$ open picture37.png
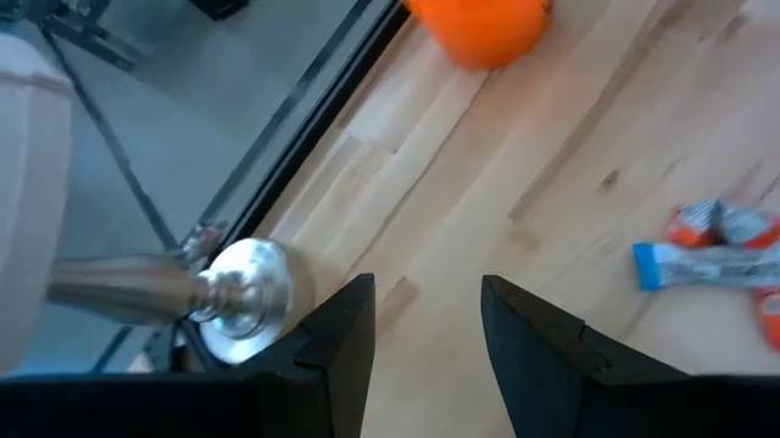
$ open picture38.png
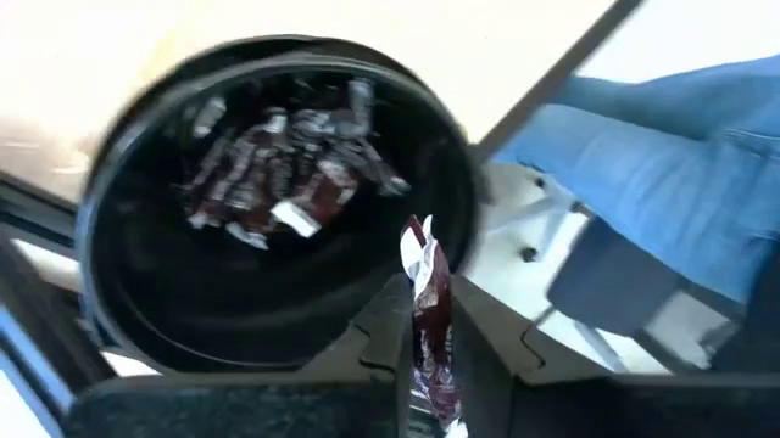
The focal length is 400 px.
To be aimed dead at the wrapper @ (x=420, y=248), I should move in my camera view up.
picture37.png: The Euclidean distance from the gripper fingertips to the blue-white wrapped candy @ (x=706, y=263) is twenty-four centimetres.
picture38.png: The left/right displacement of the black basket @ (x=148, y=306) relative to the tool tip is ten centimetres left.
